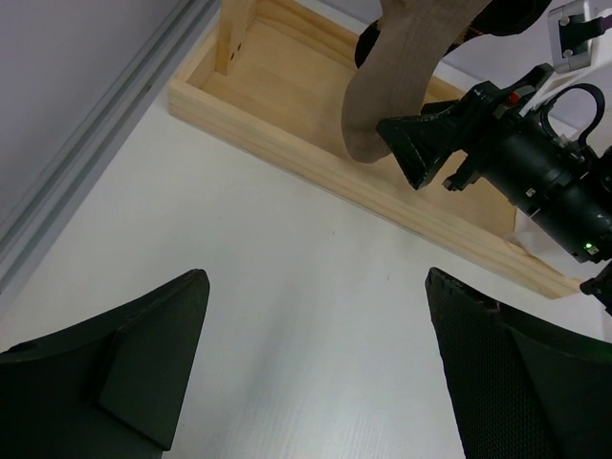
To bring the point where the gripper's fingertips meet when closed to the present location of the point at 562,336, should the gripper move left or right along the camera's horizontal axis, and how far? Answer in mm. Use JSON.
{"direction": "right", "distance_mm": 54}

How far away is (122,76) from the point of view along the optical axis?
0.497 meters

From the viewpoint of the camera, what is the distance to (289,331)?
397 millimetres

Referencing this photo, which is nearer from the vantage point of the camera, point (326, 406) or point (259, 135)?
point (326, 406)

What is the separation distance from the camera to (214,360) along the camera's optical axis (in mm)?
365

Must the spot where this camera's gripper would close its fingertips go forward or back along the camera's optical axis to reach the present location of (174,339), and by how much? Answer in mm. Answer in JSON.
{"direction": "back", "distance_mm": 32}

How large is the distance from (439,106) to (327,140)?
170 millimetres

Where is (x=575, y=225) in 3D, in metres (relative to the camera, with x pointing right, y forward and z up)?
(0.194, 0.272, 0.004)

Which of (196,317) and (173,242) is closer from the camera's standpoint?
(196,317)

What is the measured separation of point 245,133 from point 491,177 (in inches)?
10.71

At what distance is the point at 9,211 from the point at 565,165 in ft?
1.709

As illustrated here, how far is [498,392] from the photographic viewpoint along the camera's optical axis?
0.087 m

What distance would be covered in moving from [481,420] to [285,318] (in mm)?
315

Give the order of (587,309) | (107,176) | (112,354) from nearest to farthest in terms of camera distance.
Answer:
(112,354) → (107,176) → (587,309)

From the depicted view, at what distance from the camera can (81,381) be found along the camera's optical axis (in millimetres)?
74

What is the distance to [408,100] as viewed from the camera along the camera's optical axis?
32.8 cm

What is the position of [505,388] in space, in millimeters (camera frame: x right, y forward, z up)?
(44, 84, -36)

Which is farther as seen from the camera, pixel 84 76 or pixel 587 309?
pixel 587 309

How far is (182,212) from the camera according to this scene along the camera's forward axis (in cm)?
41.6

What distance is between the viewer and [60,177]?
416 millimetres

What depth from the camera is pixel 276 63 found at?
0.536 meters

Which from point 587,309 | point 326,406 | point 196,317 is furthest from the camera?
point 587,309

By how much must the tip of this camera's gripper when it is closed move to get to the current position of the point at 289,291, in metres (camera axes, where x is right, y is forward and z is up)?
(-0.025, 0.265, -0.048)

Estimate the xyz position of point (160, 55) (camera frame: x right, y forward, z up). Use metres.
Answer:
(-0.211, 0.519, 0.244)

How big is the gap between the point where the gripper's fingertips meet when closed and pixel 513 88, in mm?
226

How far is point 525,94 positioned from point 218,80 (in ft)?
1.225

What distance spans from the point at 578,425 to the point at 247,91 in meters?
0.510
